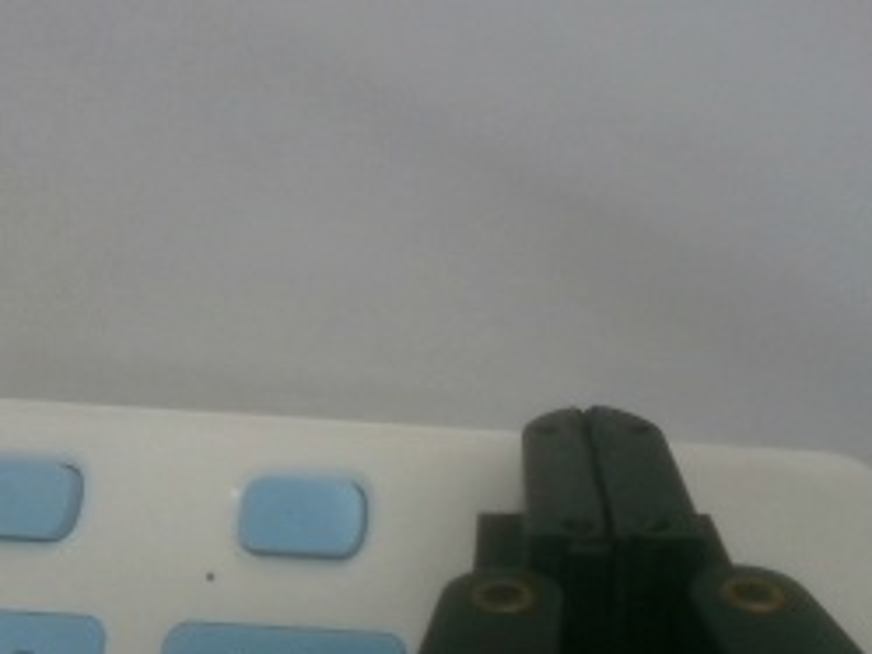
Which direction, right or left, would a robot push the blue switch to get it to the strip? Left
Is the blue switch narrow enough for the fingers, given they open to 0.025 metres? Yes
